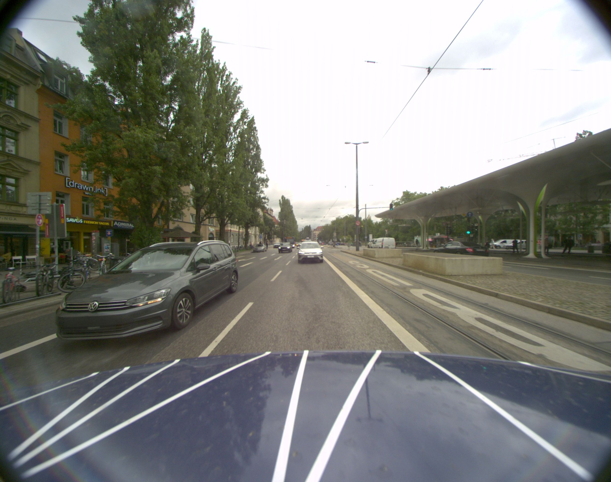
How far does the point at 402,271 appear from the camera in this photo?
10630 mm

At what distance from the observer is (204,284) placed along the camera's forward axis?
15.8ft

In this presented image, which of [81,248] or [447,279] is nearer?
[447,279]

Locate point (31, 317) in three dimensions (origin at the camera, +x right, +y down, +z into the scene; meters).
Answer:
(-7.04, 1.89, 5.49)

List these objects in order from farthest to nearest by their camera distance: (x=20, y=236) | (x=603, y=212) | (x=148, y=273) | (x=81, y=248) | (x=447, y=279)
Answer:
1. (x=603, y=212)
2. (x=81, y=248)
3. (x=20, y=236)
4. (x=447, y=279)
5. (x=148, y=273)

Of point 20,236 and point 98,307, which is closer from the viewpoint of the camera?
point 98,307

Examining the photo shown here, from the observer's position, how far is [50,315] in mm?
5608

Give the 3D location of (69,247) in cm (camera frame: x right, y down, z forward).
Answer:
(-2070, 31, 1875)

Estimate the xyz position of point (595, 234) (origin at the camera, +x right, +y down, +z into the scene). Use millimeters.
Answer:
(63039, -2057, 46914)

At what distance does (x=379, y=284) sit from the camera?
25.4 feet

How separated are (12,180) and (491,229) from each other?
86462mm

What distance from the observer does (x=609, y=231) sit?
4446cm

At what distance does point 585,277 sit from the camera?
8.61 metres

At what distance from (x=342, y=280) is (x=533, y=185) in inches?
741

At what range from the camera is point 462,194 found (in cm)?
2775

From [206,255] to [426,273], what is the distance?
28.1 feet

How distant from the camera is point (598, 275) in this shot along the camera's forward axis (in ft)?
29.8

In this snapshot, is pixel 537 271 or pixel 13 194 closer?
pixel 537 271

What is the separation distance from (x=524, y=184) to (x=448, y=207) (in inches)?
622

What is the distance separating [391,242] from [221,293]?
68.7ft

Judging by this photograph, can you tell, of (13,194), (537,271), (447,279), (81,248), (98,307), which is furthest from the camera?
(81,248)

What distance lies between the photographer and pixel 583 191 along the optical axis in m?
23.4

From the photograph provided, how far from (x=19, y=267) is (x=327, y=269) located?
848 inches
